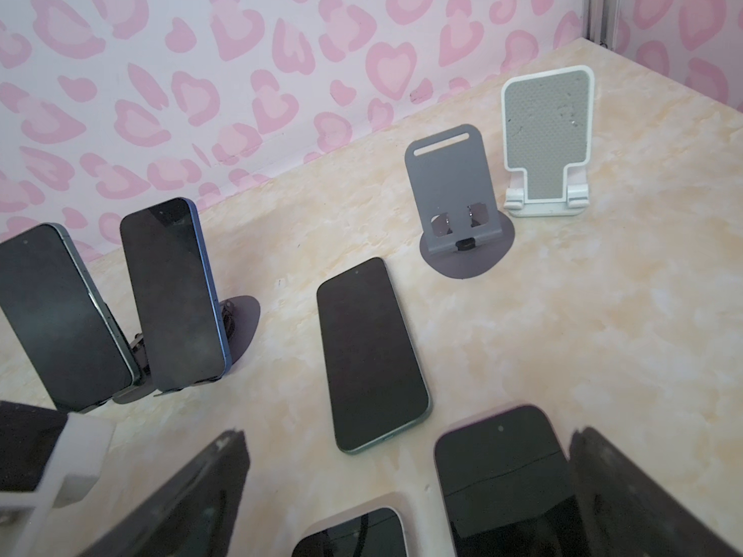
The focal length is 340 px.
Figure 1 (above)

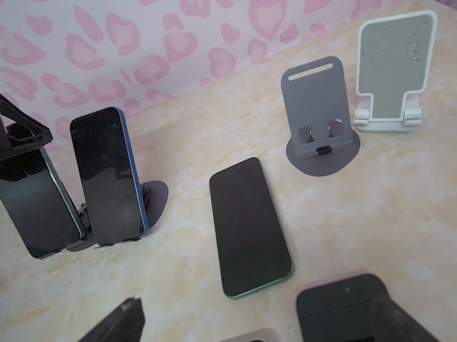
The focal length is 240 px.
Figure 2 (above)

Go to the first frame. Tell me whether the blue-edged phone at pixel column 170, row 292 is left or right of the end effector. left
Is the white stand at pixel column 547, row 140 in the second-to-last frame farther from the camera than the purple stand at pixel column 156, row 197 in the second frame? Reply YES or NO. NO.
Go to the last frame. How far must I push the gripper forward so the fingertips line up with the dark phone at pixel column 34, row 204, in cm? 18.0
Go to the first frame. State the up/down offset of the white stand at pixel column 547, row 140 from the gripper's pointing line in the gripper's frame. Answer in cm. 4.2 up
